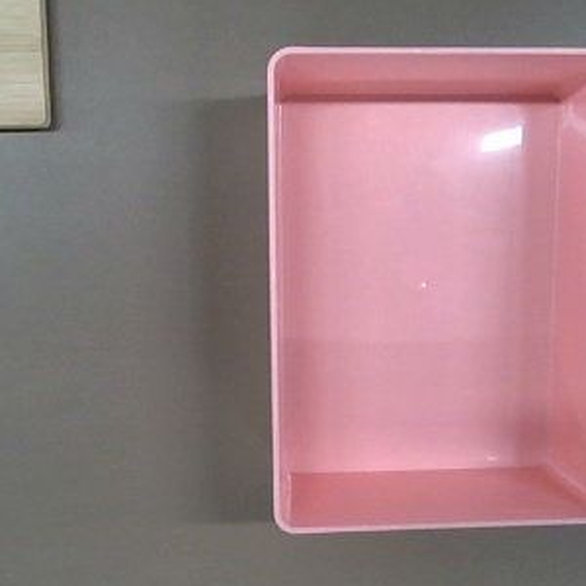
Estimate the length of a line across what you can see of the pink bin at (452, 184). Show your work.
Real span ≈ 32.3 cm
Opposite edges: (454, 49), (454, 526)
Span in pixels = 526 - 49 = 477 px
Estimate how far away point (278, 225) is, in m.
0.556
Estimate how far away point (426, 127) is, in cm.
58.2
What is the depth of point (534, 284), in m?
0.604
